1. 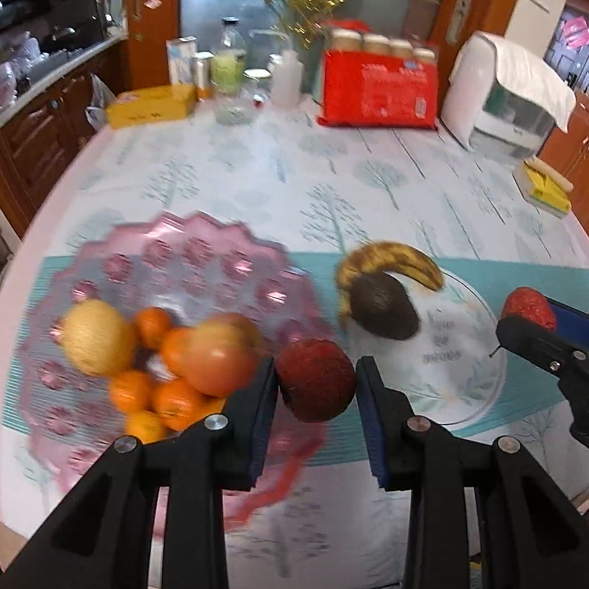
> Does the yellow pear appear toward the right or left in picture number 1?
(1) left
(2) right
(1) left
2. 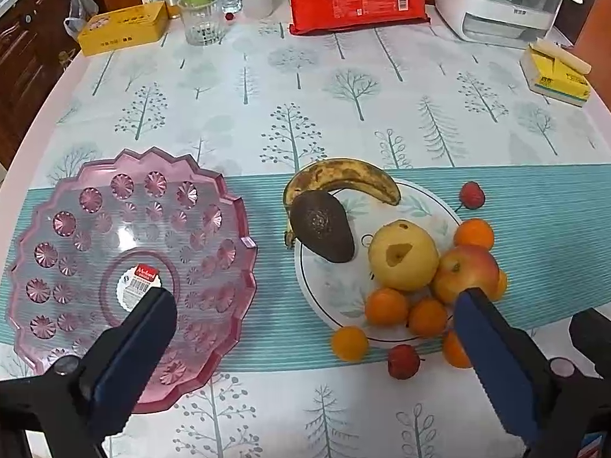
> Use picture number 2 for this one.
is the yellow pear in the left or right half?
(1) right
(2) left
(1) right
